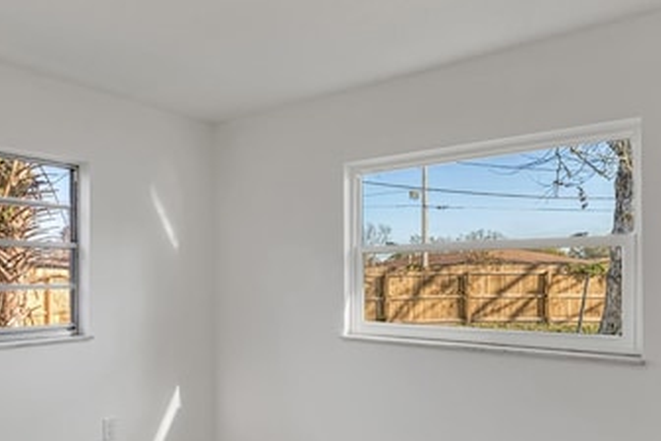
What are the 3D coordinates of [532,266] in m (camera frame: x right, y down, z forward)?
(0.88, 0.23, 2.81)

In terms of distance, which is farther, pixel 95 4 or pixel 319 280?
pixel 319 280

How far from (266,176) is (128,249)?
0.95 meters

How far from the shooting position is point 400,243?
3.17m

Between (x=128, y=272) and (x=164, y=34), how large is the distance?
136 cm

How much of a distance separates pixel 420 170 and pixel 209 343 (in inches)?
66.4

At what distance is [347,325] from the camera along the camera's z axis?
10.3 ft

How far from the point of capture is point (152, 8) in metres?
2.16

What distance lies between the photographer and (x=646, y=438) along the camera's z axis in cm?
239

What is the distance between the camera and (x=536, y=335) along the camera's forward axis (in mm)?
2732

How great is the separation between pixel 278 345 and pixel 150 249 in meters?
0.96

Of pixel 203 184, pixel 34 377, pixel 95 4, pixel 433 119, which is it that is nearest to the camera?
pixel 95 4

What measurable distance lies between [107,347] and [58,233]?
0.68 metres

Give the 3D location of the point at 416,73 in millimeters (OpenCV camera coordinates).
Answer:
(385, -704, 3036)

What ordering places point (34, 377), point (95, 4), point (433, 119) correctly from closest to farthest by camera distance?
point (95, 4) < point (34, 377) < point (433, 119)

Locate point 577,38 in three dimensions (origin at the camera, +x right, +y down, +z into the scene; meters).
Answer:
(0.97, -0.72, 2.68)

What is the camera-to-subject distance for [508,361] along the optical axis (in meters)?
2.69

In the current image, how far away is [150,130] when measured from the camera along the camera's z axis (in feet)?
10.8

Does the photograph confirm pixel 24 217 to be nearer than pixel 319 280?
Yes

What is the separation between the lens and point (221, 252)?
367 cm

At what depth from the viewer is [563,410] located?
2.54 metres

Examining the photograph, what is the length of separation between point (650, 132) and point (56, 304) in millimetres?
2749

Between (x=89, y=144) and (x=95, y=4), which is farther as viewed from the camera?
(x=89, y=144)
